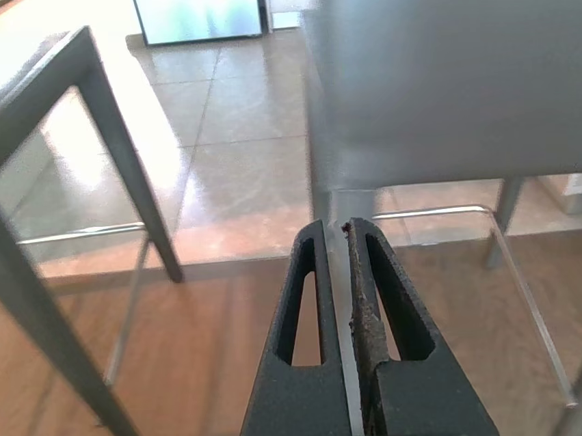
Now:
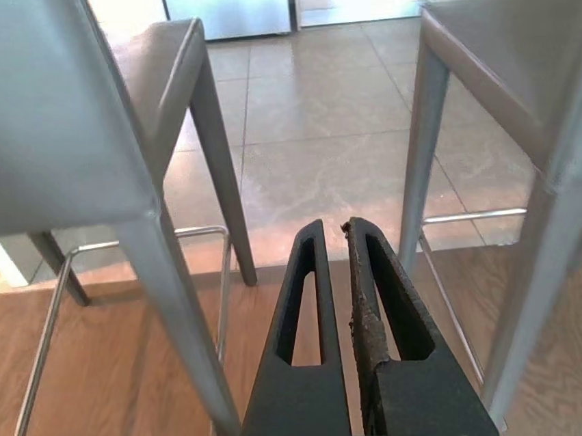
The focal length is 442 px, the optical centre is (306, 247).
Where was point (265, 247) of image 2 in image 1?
[197, 245]
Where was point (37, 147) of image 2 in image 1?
out of view
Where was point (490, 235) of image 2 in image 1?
[417, 235]
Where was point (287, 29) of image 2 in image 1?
[258, 31]
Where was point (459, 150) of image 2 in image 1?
hidden
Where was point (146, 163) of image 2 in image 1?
out of view
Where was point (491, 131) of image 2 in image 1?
hidden
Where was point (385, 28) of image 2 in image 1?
hidden
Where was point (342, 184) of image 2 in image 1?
[283, 184]
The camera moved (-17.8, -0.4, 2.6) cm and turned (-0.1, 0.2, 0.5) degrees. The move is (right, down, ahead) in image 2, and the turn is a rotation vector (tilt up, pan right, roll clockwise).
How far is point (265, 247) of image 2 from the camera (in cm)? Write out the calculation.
Same point in image 1: (197, 245)
Lens distortion: small
Corrected for the turn = (197, 245) rotated by (0.1, -0.2, -0.5) degrees = (195, 245)
Parallax in x = 195 − 265 = -70 px
Pixels from centre = 195 − 306 = -111 px
Depth = (focal length × move right − pixels from centre × move ahead) ÷ parallax = (442 × (-17.8) − (-111) × 2.6) ÷ (-70) = (-7867.6 − (-288.6)) ÷ (-70) = -7579 ÷ (-70) = 108.3 cm
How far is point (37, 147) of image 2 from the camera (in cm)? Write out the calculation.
Same point in image 1: out of view, so can't triangulate
Depth by eye ≈ 29.4 cm
